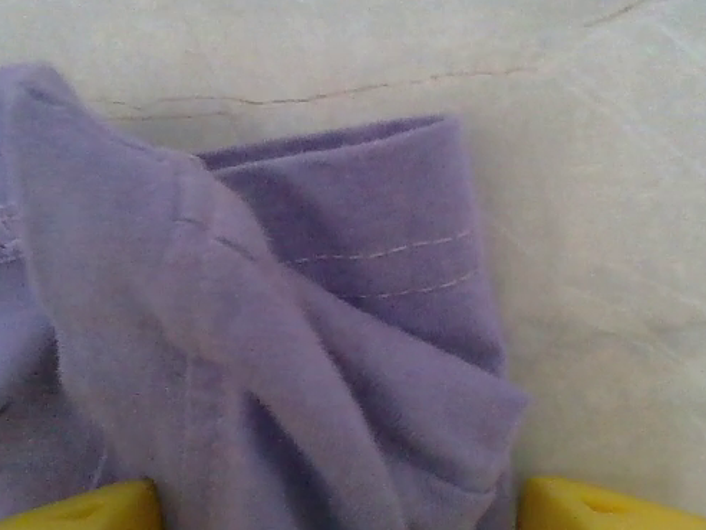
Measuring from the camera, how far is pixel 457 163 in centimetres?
8.3

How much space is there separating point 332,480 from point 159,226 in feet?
0.156

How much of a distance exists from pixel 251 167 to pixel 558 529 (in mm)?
69

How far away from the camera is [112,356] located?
0.090 meters

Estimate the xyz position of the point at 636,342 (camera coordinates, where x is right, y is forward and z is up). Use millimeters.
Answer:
(42, 84, -11)

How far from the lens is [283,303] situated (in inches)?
3.39

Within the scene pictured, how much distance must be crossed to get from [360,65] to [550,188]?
3.3 centimetres

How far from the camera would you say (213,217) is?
0.085m

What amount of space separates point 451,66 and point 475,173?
1.5 centimetres

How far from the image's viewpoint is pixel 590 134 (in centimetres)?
8.0

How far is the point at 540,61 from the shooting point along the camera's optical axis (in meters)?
0.079

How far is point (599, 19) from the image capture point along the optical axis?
77 mm

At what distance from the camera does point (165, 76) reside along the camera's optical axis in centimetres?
8.9

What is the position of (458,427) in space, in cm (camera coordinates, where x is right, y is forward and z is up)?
(1.6, 8.7, -2.5)

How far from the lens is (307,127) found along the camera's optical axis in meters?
0.086

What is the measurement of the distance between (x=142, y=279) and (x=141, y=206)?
0.011 meters

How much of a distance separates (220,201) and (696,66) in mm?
68

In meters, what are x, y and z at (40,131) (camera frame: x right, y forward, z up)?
(-0.048, 0.085, 0.020)
